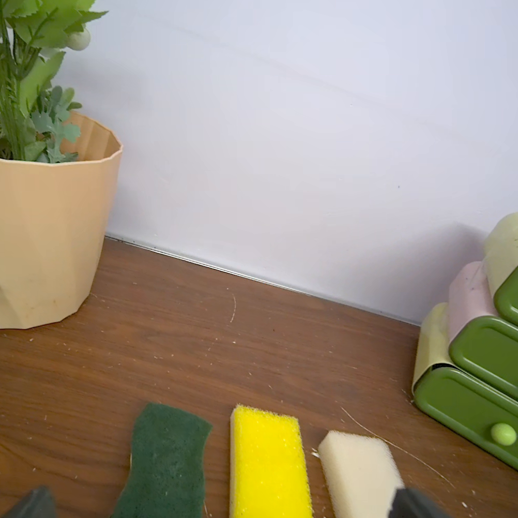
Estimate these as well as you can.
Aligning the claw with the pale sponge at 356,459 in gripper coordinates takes 13.5 cm to the right and 20.3 cm down.
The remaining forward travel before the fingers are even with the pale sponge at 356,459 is 17.5 cm.
